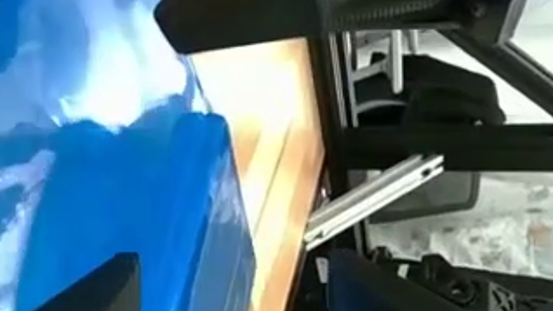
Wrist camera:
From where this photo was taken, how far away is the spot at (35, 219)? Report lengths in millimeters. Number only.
161
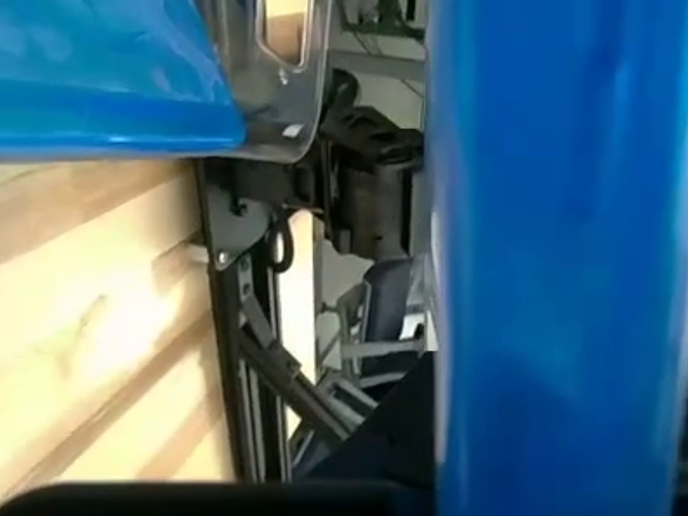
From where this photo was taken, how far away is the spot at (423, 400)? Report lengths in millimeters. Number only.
79
